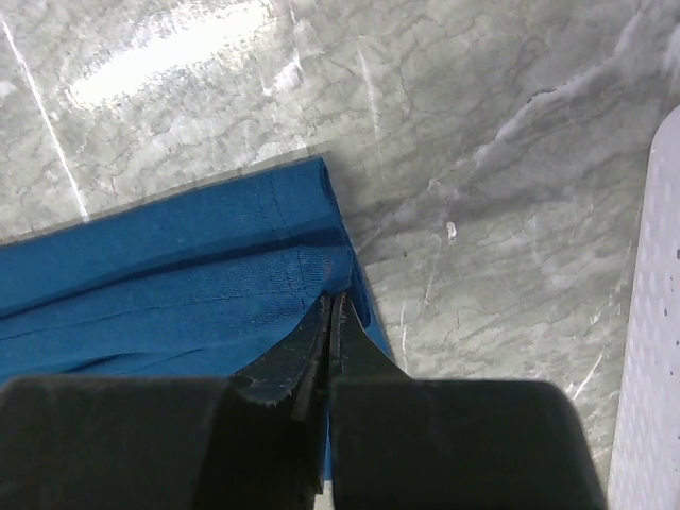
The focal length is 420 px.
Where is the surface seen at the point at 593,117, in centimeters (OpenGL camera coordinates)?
(8.3, 4.6, -14.0)

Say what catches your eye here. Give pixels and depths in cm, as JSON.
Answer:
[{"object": "blue t-shirt", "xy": [213, 266], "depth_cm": 17.5}]

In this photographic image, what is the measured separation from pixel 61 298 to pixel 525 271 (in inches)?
8.29

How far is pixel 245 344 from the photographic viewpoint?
0.637 ft

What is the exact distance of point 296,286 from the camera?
0.17 meters

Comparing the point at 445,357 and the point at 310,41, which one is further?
the point at 445,357

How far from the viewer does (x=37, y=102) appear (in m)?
0.15

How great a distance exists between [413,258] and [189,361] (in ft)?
0.40

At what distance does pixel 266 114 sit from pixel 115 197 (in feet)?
0.25

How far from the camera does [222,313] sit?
0.18 metres

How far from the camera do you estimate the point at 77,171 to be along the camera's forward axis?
0.545 ft

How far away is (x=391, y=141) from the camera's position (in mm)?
150

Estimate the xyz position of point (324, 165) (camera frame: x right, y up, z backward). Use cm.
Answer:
(-0.9, 3.2, -15.2)

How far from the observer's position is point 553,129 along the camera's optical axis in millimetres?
143

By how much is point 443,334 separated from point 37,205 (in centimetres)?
18.7

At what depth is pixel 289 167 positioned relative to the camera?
0.503ft

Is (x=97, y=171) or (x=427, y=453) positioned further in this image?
(x=97, y=171)

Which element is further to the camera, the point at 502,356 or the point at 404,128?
the point at 502,356
